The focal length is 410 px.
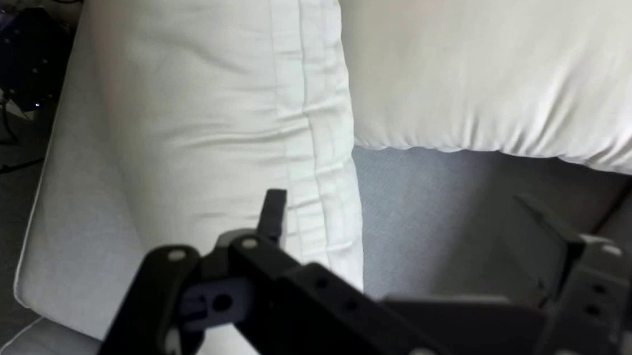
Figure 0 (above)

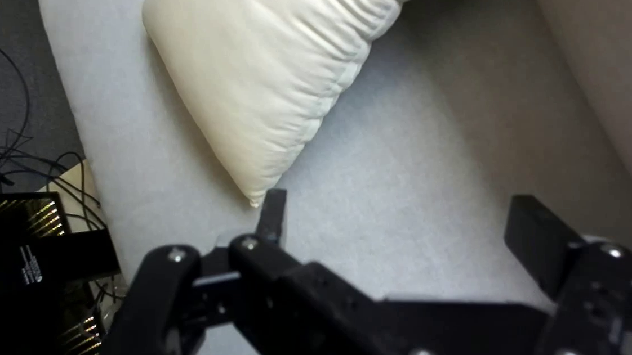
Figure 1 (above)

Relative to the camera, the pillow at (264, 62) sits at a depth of 361 millimeters.
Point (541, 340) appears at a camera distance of 76 millimeters.
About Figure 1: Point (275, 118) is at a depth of 397 millimeters.
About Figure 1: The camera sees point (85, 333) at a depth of 892 millimeters.
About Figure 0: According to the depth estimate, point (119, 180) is 481 millimeters from the camera.
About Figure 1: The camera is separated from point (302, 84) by 371 millimeters.
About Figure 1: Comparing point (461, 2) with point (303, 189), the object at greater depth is point (303, 189).
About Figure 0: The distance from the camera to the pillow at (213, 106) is 226 millimeters.
